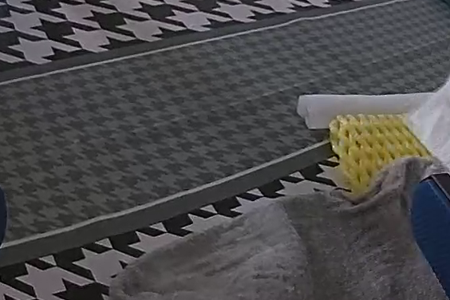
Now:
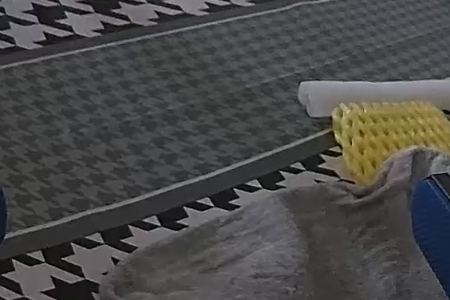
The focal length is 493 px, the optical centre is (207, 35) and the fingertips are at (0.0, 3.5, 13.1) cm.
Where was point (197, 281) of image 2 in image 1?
[202, 282]
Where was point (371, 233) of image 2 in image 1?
[367, 237]
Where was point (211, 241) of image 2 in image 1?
[215, 245]
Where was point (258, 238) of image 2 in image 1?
[259, 242]
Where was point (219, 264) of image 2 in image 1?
[223, 267]
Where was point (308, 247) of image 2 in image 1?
[307, 250]
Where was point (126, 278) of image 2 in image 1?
[134, 280]
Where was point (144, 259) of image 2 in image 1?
[150, 263]
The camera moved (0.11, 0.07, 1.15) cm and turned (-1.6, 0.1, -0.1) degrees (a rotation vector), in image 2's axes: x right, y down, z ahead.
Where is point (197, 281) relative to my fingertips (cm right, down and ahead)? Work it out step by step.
Same point in image 1: (202, 282)
Lens distortion: too large to triangulate
Estimated depth ~ 15.8 cm
Right of the camera ~ -0.3 cm
Down from the camera ~ 8.6 cm
Offset = (right, down, depth) - fingertips = (-0.3, 8.6, 15.8) - (0.0, 3.5, 13.1) = (-0.3, 5.1, 2.7) cm
Would the fingertips close on that exact spot? no
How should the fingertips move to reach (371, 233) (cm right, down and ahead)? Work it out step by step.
Same point in image 1: (367, 237)
Lens distortion: too large to triangulate
Estimated depth ~ 17.8 cm
Right of the camera ~ 6.6 cm
Down from the camera ~ 7.9 cm
Offset = (right, down, depth) - fingertips = (6.6, 7.9, 17.8) - (0.0, 3.5, 13.1) = (6.6, 4.4, 4.7) cm
Would the fingertips close on that exact spot? no
